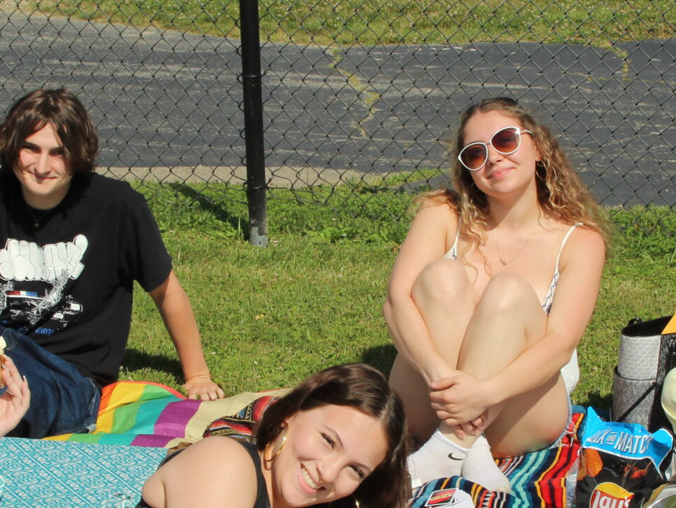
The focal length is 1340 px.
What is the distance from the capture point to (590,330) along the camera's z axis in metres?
5.55

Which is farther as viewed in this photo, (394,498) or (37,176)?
(37,176)

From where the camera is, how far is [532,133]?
4200mm

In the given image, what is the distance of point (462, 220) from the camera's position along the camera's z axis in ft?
14.2

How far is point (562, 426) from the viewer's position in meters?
4.15

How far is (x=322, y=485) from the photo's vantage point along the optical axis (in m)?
2.74

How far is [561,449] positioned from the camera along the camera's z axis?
4.05 metres

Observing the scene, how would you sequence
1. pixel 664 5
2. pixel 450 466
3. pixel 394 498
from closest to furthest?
pixel 394 498 < pixel 450 466 < pixel 664 5

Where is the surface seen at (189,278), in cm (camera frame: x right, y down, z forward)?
(-69, 12, 624)

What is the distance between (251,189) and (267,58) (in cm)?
535

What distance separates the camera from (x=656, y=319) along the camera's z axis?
15.5 ft

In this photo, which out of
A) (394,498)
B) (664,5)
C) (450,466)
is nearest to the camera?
(394,498)

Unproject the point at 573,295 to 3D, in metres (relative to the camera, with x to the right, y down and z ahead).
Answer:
(0.73, 0.13, 4.10)

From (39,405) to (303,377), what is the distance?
117cm

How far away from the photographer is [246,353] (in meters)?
5.36

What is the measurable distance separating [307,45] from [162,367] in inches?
288

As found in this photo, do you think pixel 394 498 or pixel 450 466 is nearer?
pixel 394 498

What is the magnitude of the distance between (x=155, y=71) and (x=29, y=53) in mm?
1501

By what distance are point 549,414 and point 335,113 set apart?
5723mm

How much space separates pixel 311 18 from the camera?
1295 cm

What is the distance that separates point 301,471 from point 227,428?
57 cm

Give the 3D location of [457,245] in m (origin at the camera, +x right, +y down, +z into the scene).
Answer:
(0.39, -0.03, 4.32)
